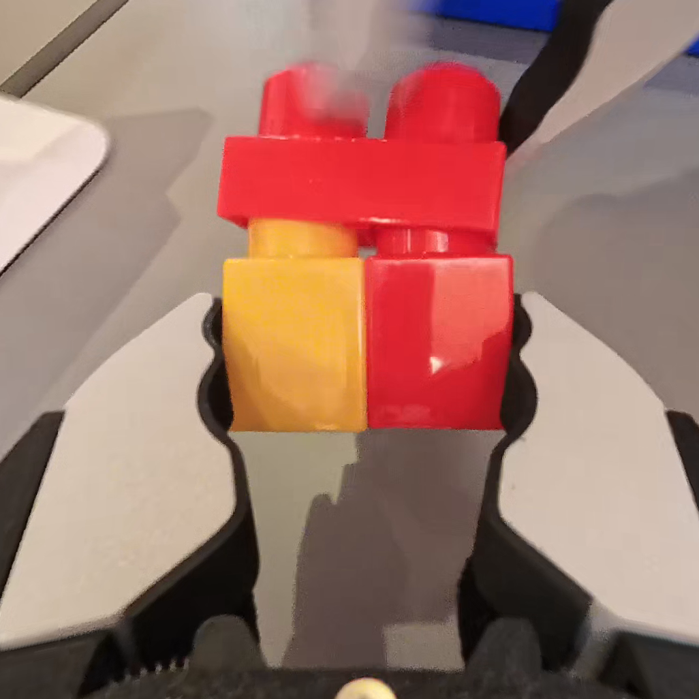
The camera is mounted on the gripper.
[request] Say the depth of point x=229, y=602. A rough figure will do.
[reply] Approx. 8 centimeters
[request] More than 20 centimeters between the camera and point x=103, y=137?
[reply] Yes
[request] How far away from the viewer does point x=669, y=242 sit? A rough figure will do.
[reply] Approx. 22 centimeters
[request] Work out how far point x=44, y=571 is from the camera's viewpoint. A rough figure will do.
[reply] Approx. 7 centimeters
